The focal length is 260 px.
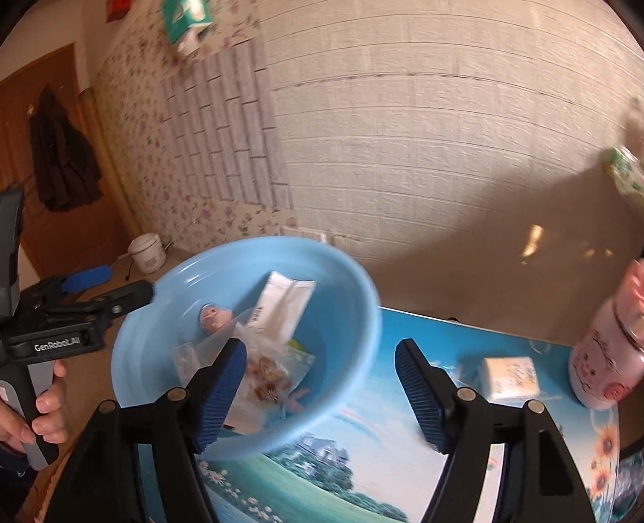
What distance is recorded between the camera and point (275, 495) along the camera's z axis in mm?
152

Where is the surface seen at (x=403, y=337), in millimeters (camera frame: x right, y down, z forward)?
(95, 87, 282)

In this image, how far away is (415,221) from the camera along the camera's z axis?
66.7 cm

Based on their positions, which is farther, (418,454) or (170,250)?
(170,250)

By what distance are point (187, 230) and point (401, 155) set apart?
1.21m

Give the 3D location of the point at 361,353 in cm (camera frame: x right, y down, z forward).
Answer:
(2.6, 6.0, 16.4)

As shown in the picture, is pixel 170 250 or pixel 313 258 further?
pixel 170 250

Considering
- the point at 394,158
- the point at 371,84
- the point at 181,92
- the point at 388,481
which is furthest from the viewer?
the point at 181,92

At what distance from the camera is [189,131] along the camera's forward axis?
2.861 feet

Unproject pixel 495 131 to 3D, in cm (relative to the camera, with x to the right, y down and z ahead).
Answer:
(37.7, -28.8, 42.5)

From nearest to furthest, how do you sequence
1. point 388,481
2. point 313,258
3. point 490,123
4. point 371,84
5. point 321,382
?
point 388,481
point 321,382
point 313,258
point 490,123
point 371,84

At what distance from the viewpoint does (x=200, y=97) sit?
0.74 meters

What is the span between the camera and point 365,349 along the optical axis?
0.548 feet

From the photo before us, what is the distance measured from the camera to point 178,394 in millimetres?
70

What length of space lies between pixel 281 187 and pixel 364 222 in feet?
0.97

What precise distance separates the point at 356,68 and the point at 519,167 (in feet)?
1.44

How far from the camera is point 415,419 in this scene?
20.0 centimetres

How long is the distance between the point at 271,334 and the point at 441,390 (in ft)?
0.58

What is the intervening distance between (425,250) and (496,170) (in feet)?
1.00

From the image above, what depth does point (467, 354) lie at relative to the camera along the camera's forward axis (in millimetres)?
247

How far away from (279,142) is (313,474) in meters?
0.79

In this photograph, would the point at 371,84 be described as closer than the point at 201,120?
Yes

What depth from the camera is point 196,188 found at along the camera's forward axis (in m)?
1.06
